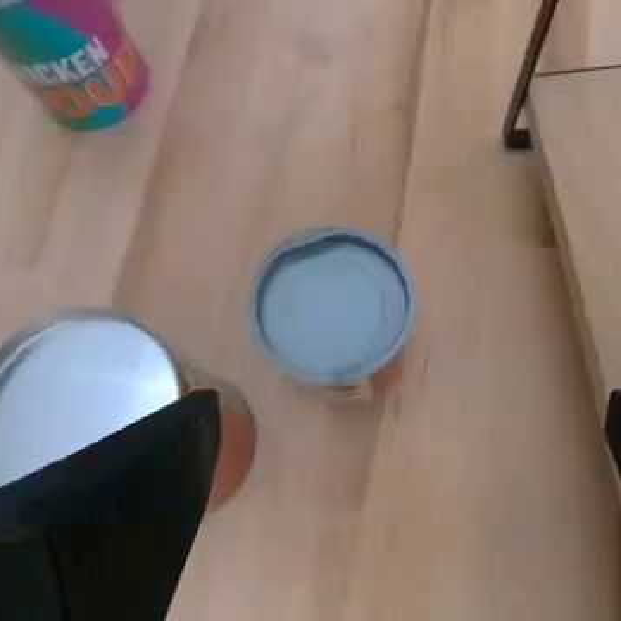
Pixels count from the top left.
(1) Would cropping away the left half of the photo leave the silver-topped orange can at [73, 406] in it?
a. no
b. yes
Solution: a.
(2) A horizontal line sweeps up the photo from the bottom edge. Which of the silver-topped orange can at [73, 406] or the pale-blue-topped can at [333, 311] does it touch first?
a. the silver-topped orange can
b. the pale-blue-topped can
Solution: a.
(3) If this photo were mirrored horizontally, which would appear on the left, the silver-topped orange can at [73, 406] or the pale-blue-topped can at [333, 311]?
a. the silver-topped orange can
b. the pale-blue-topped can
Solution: b.
